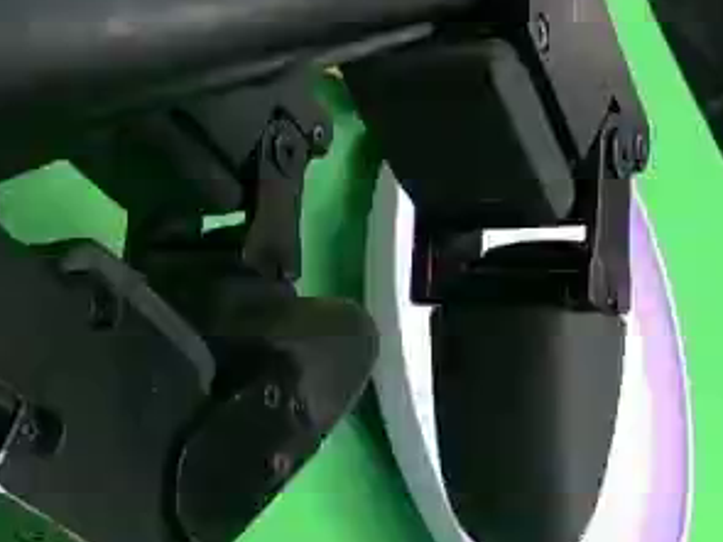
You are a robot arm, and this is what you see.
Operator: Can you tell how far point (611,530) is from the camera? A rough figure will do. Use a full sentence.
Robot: The distance between the lens and point (611,530) is 33 centimetres.
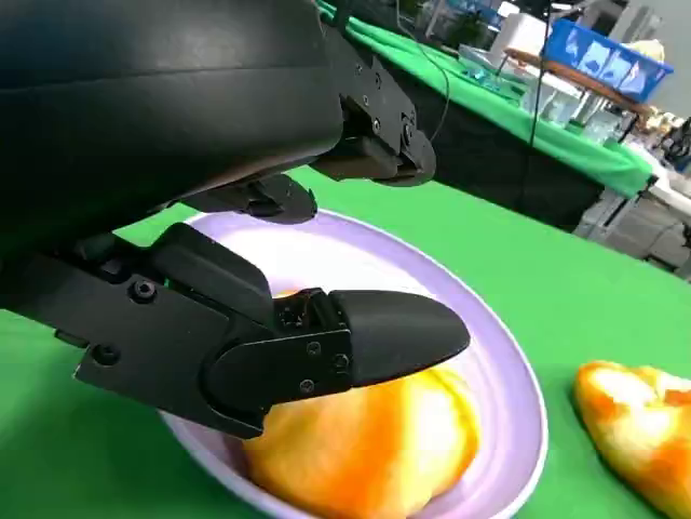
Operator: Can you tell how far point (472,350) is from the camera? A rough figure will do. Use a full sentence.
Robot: The distance between the lens and point (472,350) is 24 centimetres.
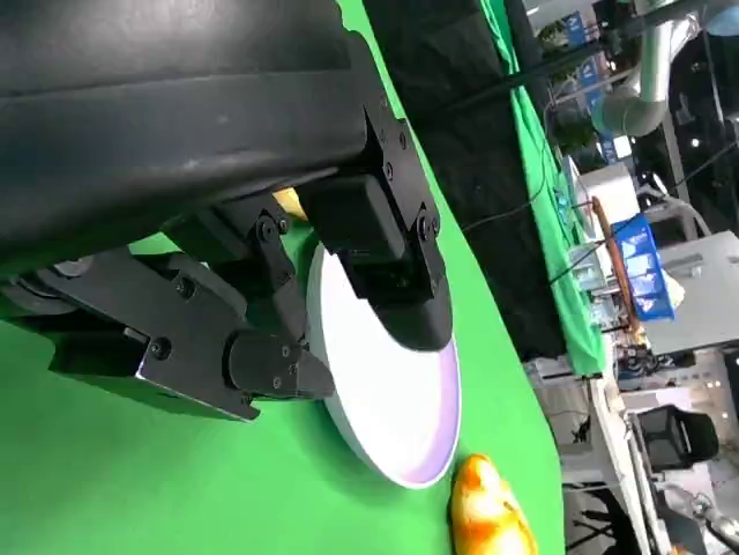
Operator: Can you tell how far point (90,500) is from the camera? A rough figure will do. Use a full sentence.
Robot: The distance between the lens and point (90,500) is 14 centimetres.
